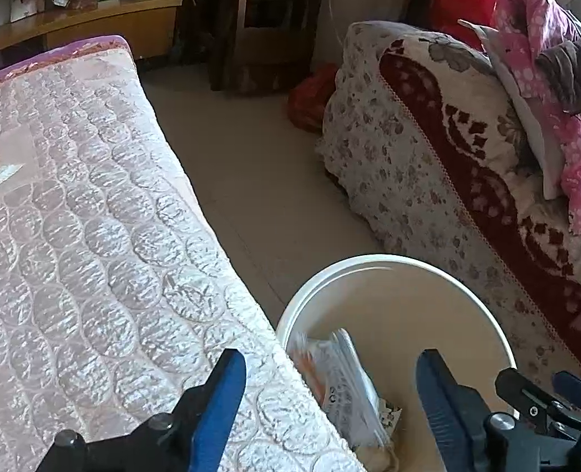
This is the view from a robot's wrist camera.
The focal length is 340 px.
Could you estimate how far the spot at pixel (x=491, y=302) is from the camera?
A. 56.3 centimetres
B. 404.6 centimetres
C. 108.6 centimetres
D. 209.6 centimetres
A
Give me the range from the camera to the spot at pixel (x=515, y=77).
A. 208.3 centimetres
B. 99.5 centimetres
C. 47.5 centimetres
C
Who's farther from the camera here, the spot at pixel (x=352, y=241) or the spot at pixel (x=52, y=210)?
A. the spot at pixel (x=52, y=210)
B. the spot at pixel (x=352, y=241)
B
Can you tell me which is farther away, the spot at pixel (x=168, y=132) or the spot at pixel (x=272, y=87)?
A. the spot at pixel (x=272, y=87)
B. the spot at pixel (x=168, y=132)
A
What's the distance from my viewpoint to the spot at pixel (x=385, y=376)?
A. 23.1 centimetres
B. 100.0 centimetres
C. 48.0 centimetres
C
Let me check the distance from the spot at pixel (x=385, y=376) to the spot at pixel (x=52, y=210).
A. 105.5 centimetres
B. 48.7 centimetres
B
